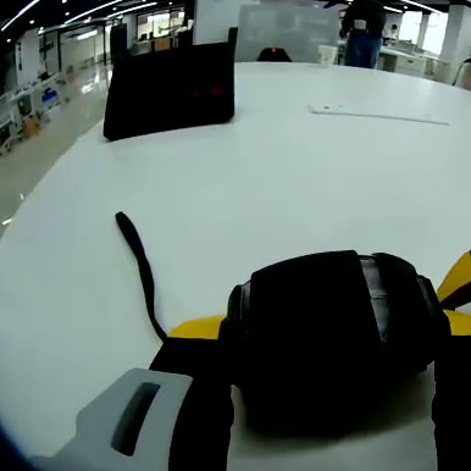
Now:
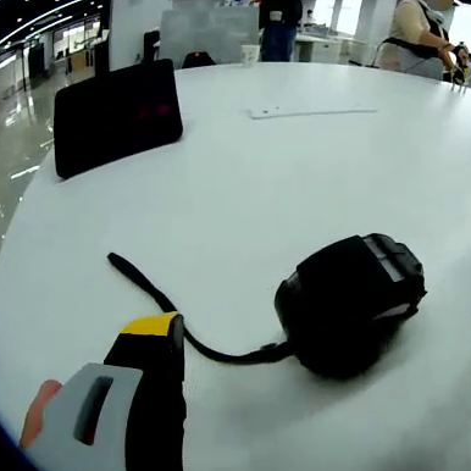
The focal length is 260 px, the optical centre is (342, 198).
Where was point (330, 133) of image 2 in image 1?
[391, 139]
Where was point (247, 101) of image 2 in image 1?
[311, 97]
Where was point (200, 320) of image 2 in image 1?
[176, 303]
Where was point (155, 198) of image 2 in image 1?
[184, 172]
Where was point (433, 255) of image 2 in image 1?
out of view
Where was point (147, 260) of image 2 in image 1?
[151, 229]
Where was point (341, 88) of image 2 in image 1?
[414, 98]
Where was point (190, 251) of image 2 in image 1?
[196, 231]
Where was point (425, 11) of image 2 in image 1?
out of view
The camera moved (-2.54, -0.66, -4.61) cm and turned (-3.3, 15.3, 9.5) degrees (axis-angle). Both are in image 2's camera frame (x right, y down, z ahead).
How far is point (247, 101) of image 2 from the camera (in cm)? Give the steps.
Match in image 1: (311, 97)
Lens distortion: too large to triangulate
Depth ≈ 51.2 cm
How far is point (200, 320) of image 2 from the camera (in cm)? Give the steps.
Match in image 1: (176, 303)
Lens distortion: too large to triangulate
Depth ≈ 15.2 cm
